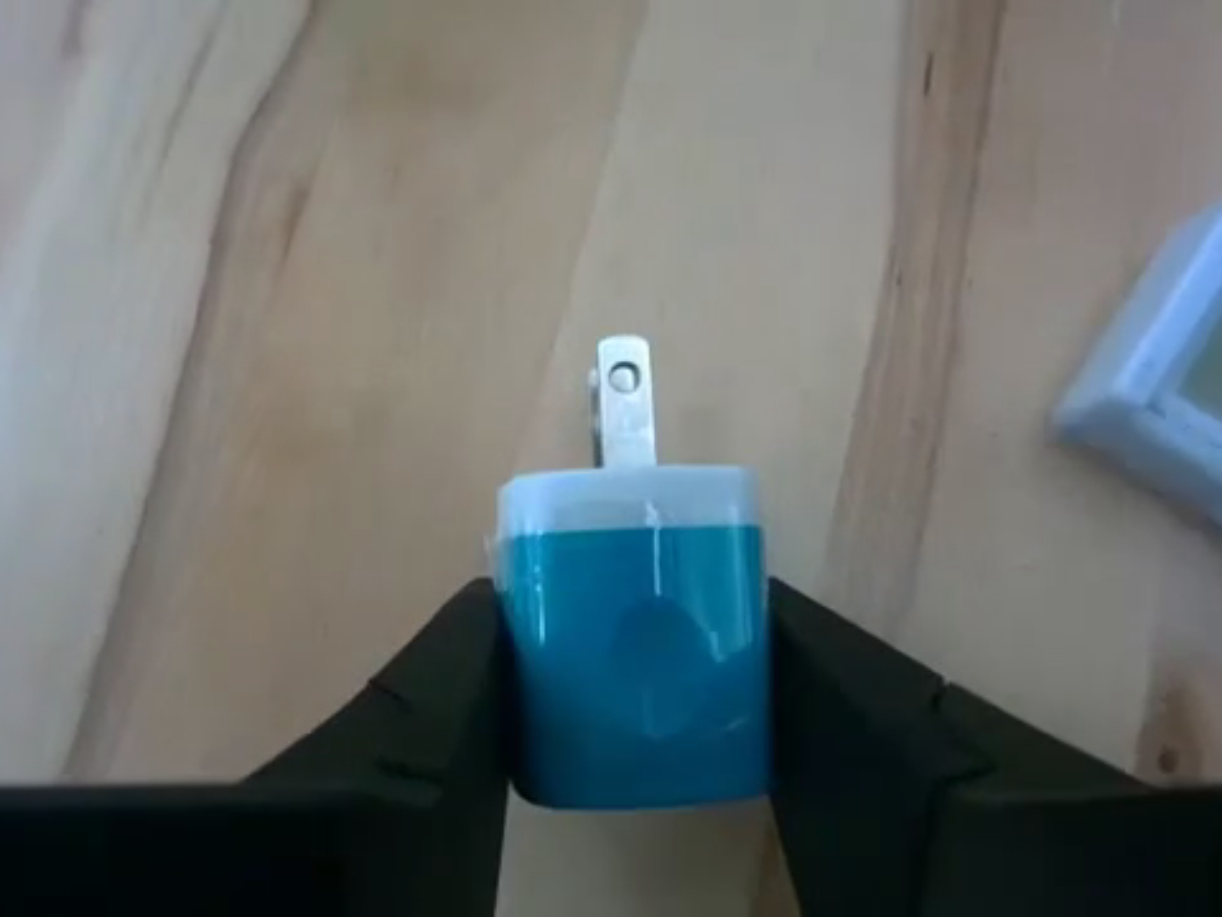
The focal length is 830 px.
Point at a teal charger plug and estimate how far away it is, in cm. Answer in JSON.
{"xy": [632, 536], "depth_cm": 8.0}
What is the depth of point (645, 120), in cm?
11.9
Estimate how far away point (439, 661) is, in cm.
7.9
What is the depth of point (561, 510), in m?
0.081
